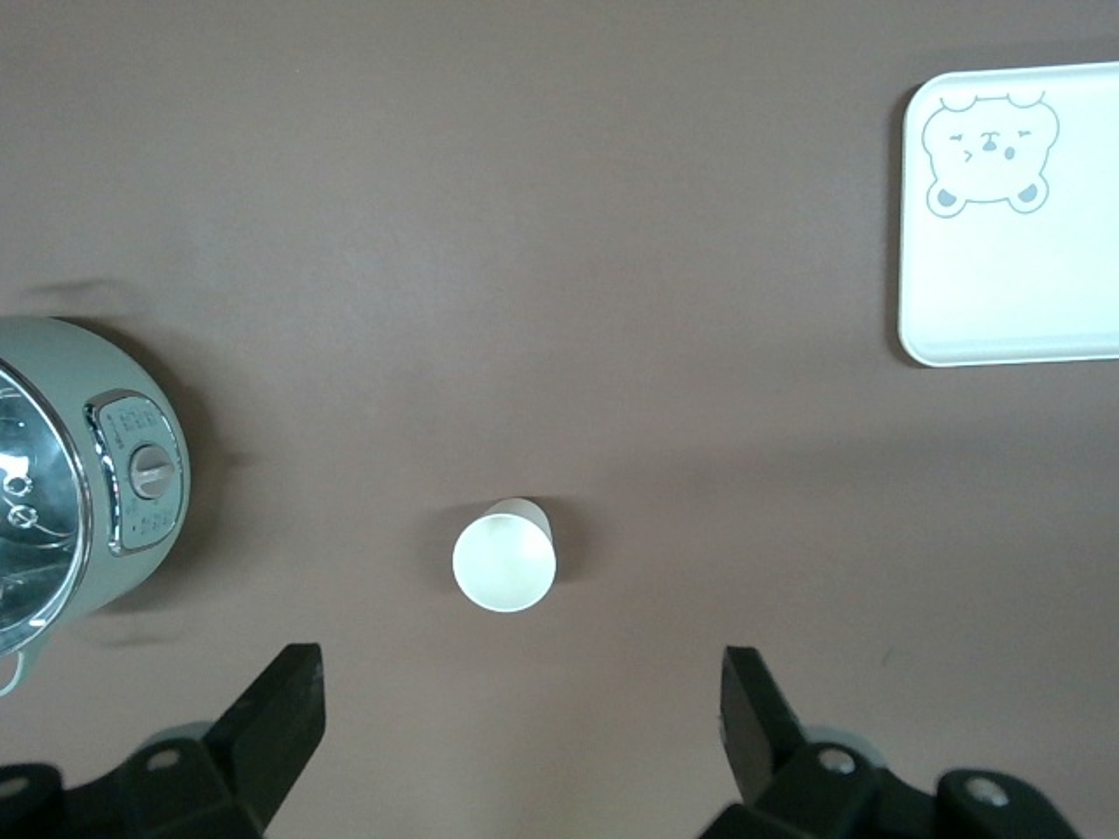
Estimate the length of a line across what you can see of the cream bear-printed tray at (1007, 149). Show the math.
Physical size ≈ 22.2 cm
Edges: (1008, 70), (1008, 362)
Size in the image = 362 - 70 = 292 px
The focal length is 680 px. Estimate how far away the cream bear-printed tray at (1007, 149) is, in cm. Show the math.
Distance = focal length · physical size / size in the image = 680 · 22.2 / 292 = 51.7 cm
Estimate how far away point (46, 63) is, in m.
0.536
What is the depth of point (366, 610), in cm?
60.4
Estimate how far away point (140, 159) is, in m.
0.546
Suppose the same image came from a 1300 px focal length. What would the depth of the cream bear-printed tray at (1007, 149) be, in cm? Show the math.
Distance = focal length · physical size / size in the image = 1300 · 22.2 / 292 = 98.8 cm
